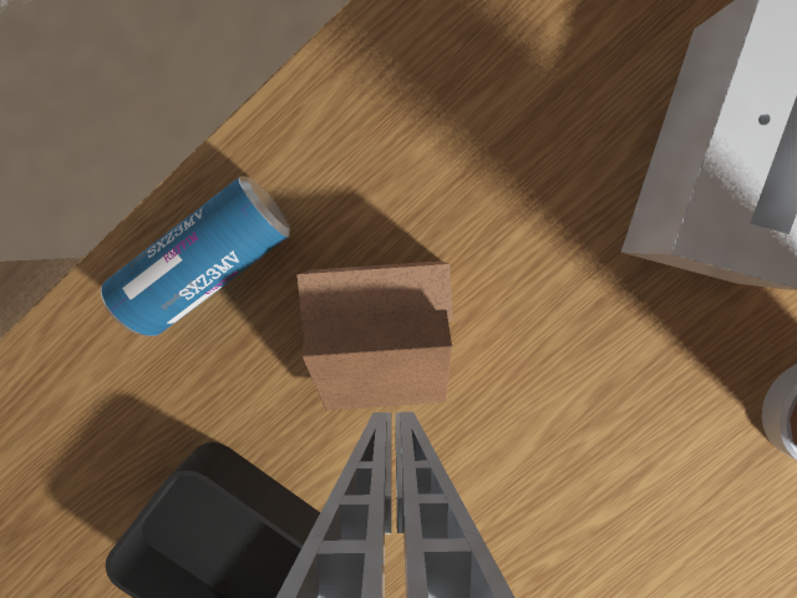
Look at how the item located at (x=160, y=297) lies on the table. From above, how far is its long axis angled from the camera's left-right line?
Around 36°
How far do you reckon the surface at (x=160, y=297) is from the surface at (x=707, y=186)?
Around 37.3 centimetres
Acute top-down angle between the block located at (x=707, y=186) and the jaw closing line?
Around 75°
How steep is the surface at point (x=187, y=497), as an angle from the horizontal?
Around 0°
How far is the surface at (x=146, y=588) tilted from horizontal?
Around 90°
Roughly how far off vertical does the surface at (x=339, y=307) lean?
Around 90°
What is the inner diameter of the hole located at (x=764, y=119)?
Around 0.7 centimetres
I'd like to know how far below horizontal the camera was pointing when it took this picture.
Around 82°
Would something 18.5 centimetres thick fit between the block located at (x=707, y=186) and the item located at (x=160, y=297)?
Yes
